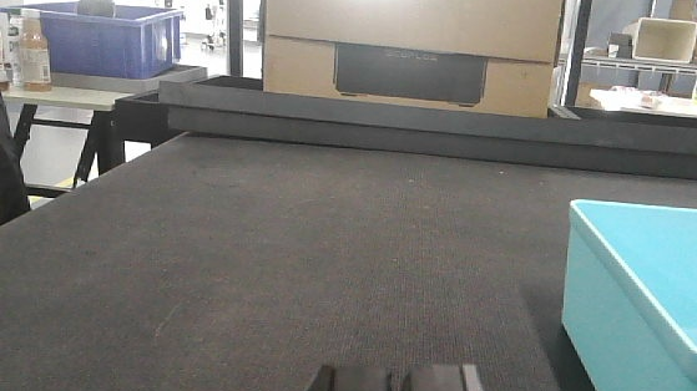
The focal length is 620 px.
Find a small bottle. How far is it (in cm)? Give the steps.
Position in the image: (34, 51)
Endpoints: (31, 9), (38, 91)
Span in the image = √((38 - 31)² + (91 - 9)²) = 82 px
Physical span ≈ 18.1 cm
Depth = focal length · physical span / span in the image = 620 · 18.1 / 82 = 136.9 cm
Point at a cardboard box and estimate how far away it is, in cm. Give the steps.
Position in the image: (461, 39)
Endpoints: (266, 20), (558, 47)
Span in the image = √((558 - 266)² + (47 - 20)²) = 293 px
Physical span ≈ 45.7 cm
Depth = focal length · physical span / span in the image = 620 · 45.7 / 293 = 96.7 cm
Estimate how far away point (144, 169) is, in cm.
81.4
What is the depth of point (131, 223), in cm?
63.2
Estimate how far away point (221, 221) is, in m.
0.656
